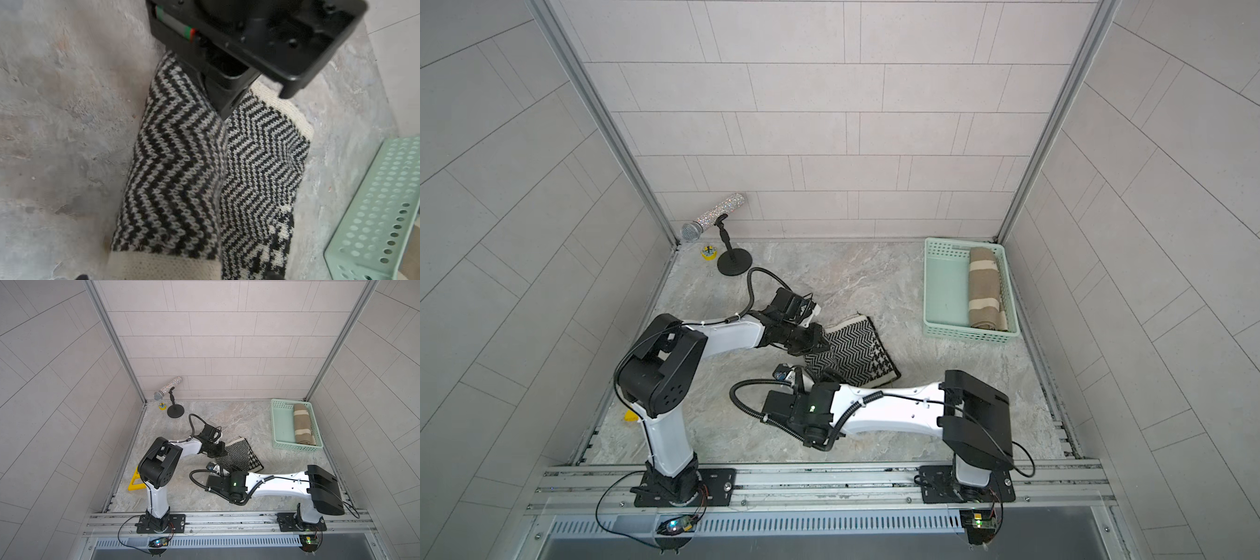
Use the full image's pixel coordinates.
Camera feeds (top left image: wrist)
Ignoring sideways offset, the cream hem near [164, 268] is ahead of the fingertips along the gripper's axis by two centimetres.
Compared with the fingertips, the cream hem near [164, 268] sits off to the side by one centimetre left.
